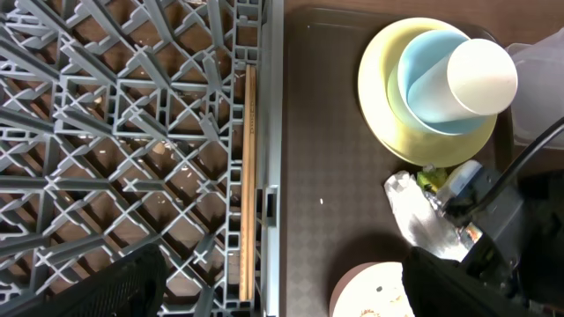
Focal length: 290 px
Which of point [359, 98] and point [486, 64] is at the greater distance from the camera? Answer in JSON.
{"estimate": "point [359, 98]"}

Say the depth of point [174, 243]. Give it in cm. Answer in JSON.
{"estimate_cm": 29.4}

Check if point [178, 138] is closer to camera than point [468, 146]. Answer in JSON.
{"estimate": true}

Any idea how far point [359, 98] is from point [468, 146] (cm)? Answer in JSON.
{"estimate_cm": 14.7}

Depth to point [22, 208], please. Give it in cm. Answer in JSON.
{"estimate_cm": 27.4}

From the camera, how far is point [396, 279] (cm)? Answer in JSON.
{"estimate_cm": 28.9}

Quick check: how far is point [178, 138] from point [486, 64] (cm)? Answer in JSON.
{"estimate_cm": 31.3}

